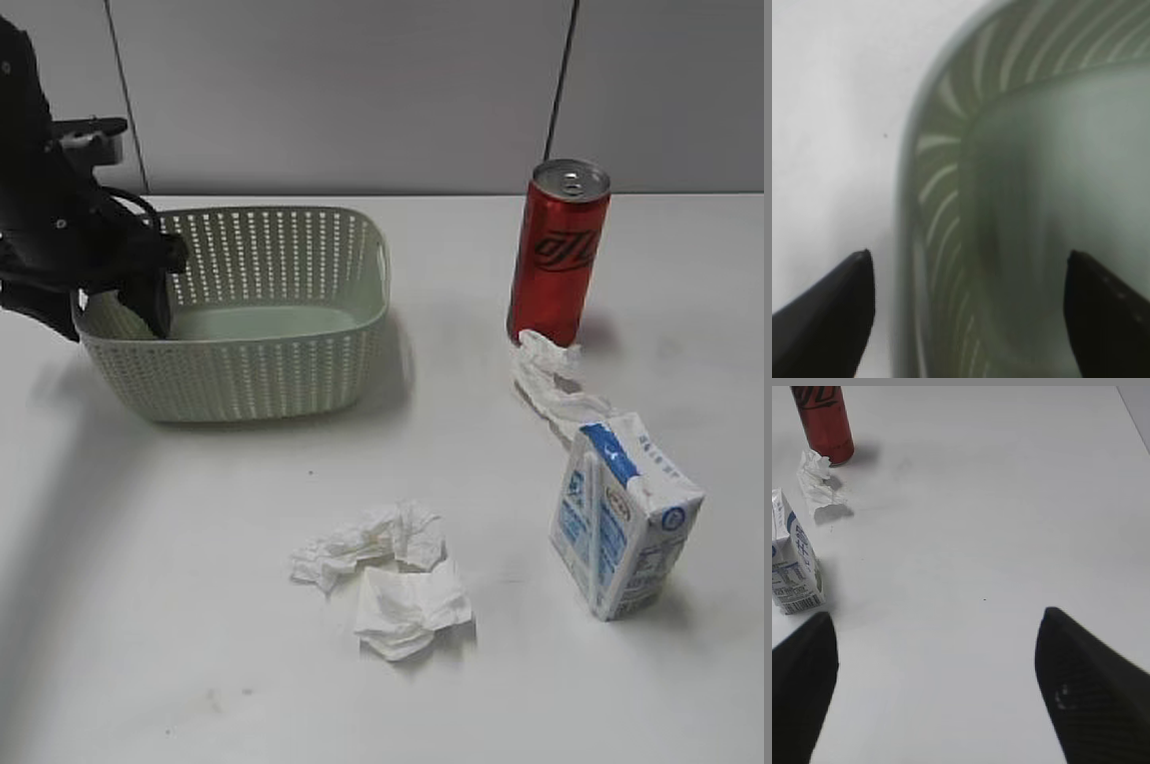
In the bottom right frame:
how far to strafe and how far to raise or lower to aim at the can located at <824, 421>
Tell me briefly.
12.8 cm left and 3.3 cm up to line up with the can located at <824, 421>.
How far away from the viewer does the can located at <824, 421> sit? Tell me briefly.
About 46.0 cm from the camera.
